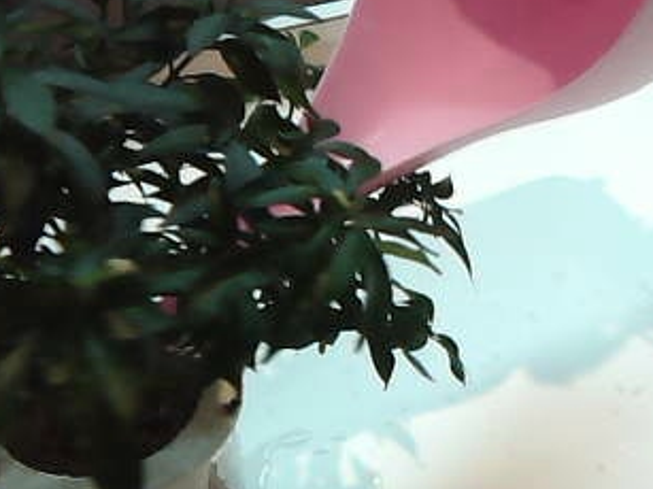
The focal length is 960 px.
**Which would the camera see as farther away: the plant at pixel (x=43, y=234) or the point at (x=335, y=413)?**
The point at (x=335, y=413), by depth.

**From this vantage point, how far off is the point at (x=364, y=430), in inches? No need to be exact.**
About 22 inches from the camera.

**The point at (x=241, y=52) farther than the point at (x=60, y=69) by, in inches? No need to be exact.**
The point at (x=241, y=52) is farther by 2 inches.

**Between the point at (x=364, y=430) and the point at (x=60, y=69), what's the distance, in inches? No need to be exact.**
Close to 13 inches.

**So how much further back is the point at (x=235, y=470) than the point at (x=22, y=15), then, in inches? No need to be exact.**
About 8 inches.

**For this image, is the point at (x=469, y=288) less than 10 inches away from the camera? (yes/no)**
No

